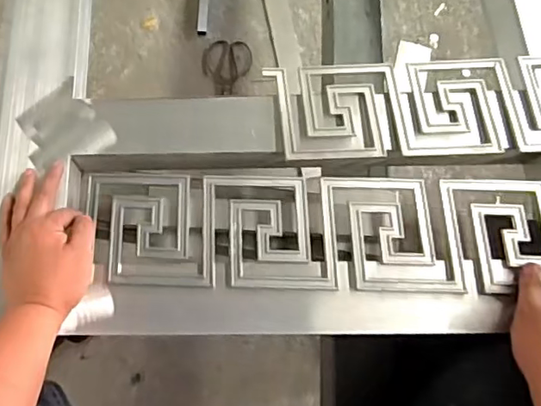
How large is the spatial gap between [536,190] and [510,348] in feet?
0.568

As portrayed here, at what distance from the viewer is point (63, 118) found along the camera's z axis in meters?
0.589

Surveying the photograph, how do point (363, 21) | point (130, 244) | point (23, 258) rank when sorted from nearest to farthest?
point (23, 258)
point (130, 244)
point (363, 21)

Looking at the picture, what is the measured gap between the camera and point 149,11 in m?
1.174

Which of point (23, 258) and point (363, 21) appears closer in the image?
point (23, 258)

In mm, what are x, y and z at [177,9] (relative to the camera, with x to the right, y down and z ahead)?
(-218, -444, 1179)

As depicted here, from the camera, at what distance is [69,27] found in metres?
0.624

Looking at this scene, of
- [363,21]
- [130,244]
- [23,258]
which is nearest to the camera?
[23,258]

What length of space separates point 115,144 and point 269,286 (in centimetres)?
22.7

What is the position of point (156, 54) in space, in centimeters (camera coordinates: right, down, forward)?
(-25.9, -33.1, 115.3)

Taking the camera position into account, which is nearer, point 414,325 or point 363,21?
point 414,325

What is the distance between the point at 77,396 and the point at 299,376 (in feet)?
1.290

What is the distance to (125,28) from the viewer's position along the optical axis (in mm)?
1161

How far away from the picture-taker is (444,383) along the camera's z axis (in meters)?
0.601

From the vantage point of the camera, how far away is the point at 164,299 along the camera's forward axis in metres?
0.573

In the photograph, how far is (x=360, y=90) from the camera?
2.106 feet

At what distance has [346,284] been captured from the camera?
0.597 meters

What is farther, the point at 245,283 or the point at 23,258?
the point at 245,283

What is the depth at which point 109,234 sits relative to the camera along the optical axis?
570 millimetres

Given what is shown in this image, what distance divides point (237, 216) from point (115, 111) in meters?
0.186

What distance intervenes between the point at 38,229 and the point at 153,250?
0.123 meters

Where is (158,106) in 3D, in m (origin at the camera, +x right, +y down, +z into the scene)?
(-0.135, -0.115, 0.623)

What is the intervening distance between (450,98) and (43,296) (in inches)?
19.26
